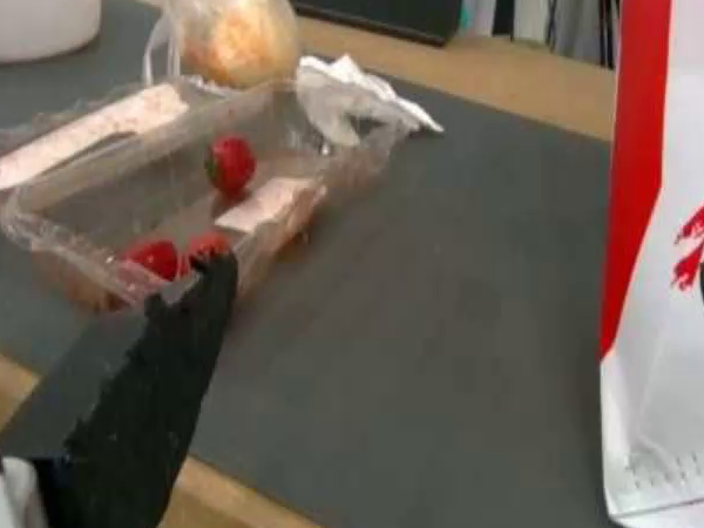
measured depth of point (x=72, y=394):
0.082m
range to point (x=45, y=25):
0.467m
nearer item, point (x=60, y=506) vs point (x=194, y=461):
Point (x=60, y=506)
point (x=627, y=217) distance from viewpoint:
0.194m
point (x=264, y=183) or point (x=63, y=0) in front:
Point (x=264, y=183)
